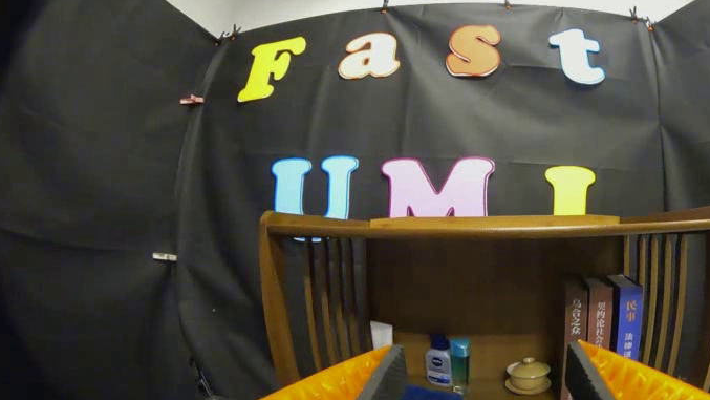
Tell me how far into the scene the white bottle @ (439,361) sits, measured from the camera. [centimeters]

59.8

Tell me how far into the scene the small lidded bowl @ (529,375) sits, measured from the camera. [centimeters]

49.0

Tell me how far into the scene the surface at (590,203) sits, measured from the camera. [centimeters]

87.8

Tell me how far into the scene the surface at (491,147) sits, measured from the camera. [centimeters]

101.4

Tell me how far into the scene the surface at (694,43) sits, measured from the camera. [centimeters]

66.4

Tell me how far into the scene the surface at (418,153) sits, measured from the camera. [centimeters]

108.6

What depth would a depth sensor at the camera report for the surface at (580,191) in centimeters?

89.7

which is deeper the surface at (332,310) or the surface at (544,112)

surface at (544,112)

